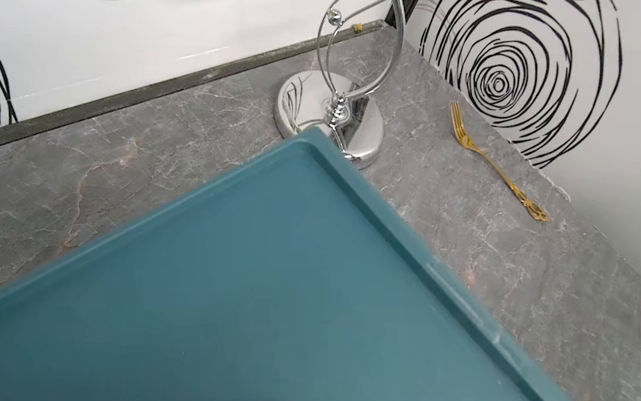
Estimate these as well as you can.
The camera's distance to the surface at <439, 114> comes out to 609 millimeters.
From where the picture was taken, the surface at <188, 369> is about 104 millimeters away.
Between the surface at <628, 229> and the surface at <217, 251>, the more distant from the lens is the surface at <628, 229>.
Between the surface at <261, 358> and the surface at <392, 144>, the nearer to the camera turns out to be the surface at <261, 358>.
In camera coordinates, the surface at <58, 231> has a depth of 322 millimeters.
